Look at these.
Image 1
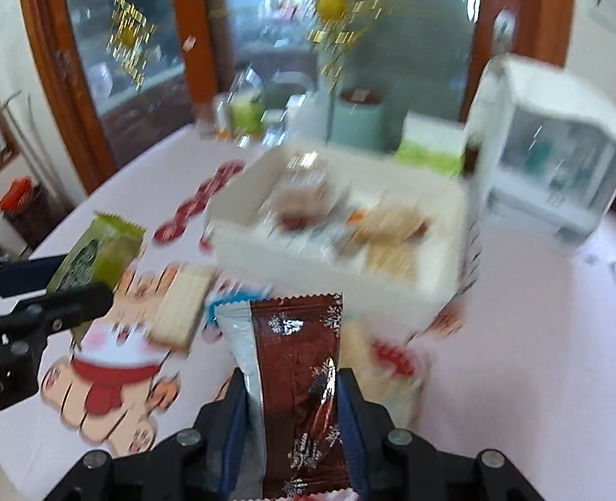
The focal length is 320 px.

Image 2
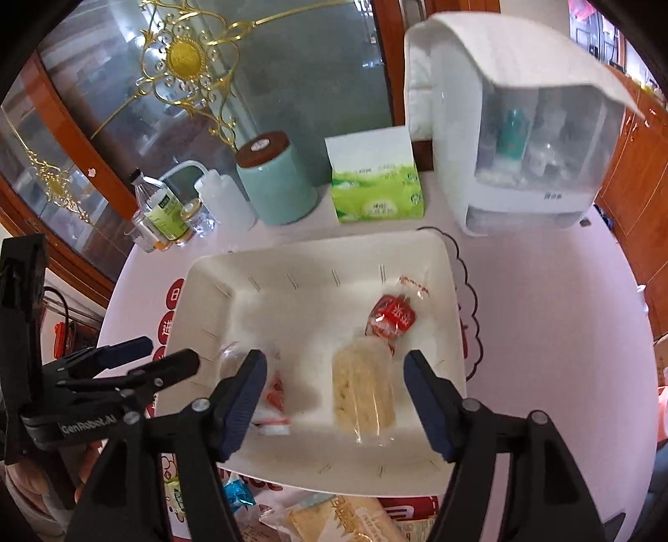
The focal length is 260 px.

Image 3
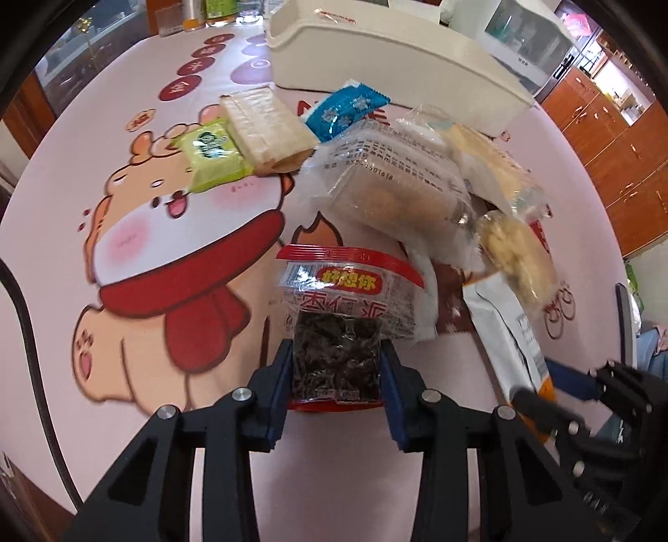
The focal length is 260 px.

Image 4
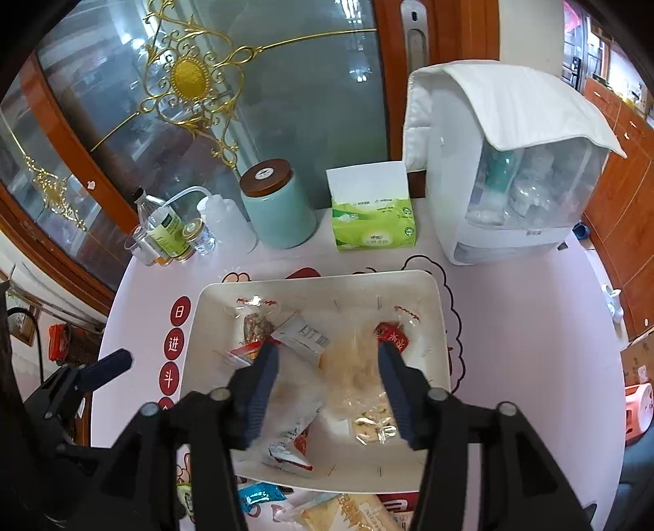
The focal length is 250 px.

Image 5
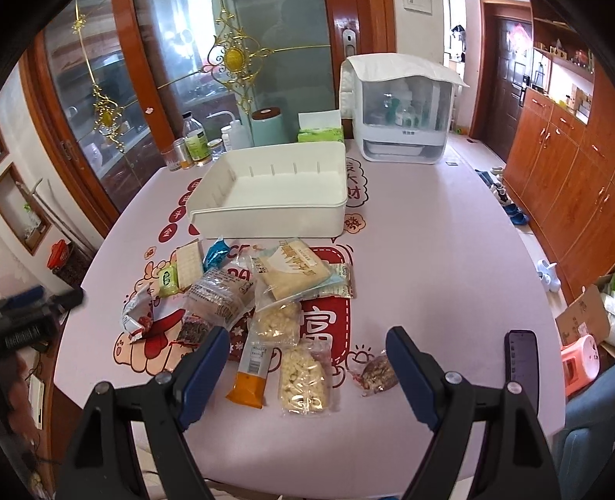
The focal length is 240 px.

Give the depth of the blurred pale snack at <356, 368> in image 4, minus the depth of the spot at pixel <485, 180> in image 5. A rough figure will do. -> -53 inches
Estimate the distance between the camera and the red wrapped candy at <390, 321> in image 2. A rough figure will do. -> 11 inches
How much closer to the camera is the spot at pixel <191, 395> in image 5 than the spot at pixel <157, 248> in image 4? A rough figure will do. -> 16 inches
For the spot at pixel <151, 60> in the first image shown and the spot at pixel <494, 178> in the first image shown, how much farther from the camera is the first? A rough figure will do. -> 13 inches
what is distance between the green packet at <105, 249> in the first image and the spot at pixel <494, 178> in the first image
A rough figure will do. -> 21 inches
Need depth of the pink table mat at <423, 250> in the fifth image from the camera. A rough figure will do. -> 16 inches
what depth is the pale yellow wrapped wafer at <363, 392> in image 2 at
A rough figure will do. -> 9 inches
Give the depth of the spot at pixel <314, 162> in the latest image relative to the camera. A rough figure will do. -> 22 inches
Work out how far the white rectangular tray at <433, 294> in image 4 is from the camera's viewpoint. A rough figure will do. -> 11 inches
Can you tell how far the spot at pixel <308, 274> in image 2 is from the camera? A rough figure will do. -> 13 inches
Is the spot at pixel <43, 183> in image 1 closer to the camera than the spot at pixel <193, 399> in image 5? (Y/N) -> N
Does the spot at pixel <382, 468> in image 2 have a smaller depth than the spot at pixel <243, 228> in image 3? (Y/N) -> N
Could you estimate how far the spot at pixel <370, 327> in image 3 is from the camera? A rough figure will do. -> 4 inches
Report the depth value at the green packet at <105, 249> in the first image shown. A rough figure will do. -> 5 inches
